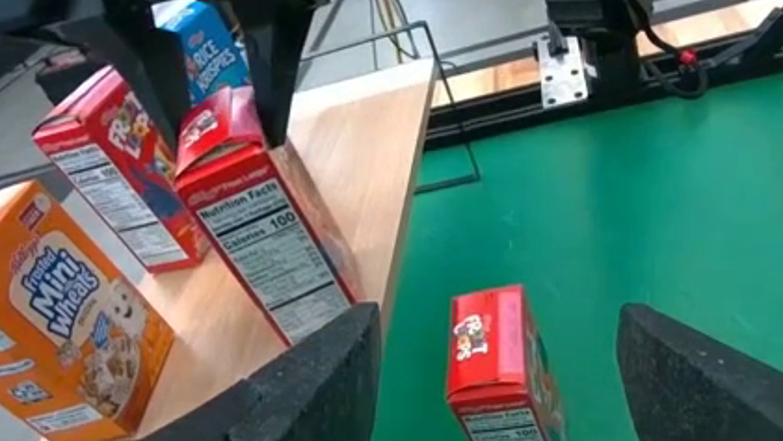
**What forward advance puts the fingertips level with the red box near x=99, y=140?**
Approximately 250 mm

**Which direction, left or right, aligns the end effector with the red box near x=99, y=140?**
Left

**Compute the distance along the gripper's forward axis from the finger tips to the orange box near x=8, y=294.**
Approximately 138 mm

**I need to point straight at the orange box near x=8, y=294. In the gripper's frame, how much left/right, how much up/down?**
Left by 203 mm, down by 63 mm

